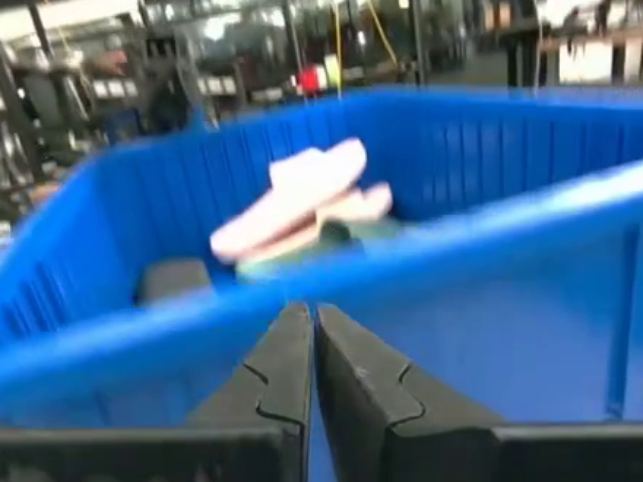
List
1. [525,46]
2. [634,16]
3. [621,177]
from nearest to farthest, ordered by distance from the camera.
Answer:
[621,177]
[634,16]
[525,46]

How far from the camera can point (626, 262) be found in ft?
0.757

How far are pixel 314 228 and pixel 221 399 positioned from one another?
0.570 m

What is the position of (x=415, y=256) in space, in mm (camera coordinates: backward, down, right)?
(-192, 6, 36)

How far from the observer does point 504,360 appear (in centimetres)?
22.7

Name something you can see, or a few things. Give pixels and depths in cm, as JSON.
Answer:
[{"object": "bin", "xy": [513, 173], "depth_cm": 47.5}]

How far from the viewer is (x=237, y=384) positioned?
2.66 inches

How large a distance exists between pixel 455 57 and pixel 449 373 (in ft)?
17.681

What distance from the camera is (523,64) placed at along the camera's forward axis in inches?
171.10

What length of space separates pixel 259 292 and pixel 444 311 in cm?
8.1

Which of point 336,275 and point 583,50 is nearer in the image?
point 336,275

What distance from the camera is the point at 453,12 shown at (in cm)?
489.1

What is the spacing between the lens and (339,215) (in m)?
0.629

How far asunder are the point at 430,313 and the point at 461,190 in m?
0.378

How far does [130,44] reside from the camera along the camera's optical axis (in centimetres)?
59.7

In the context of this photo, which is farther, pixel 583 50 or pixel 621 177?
pixel 583 50

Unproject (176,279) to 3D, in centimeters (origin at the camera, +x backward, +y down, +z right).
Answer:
(-53.9, 4.5, -16.9)

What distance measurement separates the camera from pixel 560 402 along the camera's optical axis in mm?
248
